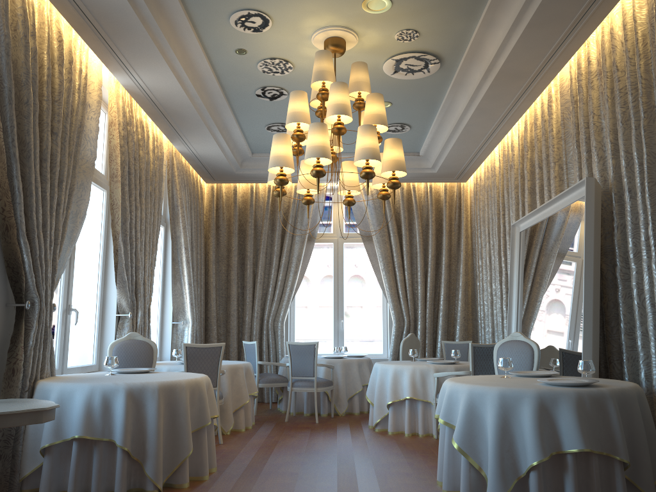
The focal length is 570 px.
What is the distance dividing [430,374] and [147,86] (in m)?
4.79

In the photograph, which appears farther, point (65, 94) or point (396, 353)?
point (396, 353)

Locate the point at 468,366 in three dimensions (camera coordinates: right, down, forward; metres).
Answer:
(1.74, 1.48, 7.01)

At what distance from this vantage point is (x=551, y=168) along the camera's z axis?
21.9 feet

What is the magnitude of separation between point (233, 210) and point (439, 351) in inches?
181

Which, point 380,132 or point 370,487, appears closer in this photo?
point 370,487

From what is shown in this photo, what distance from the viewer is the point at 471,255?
35.3ft

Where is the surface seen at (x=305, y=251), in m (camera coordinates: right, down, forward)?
(-0.42, 0.10, 10.78)

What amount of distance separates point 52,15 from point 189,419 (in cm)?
389

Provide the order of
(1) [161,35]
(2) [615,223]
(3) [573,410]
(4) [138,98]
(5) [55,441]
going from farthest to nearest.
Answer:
(4) [138,98], (1) [161,35], (2) [615,223], (5) [55,441], (3) [573,410]

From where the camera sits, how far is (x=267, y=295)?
1046 cm

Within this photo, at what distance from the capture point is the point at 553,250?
607 centimetres

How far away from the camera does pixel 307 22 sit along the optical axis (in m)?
5.75

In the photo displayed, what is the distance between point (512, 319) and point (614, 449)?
346 cm

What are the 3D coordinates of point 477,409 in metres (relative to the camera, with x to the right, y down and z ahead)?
(1.09, 1.19, 4.14)

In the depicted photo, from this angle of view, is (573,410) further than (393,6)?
No

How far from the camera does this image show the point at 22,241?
4556 mm

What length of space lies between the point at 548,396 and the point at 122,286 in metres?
4.98

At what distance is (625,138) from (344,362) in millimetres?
5173

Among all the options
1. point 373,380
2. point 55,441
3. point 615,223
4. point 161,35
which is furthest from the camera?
point 373,380

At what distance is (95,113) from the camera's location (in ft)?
20.1

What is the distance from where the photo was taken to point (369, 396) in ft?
24.5

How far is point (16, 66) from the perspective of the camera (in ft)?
15.2
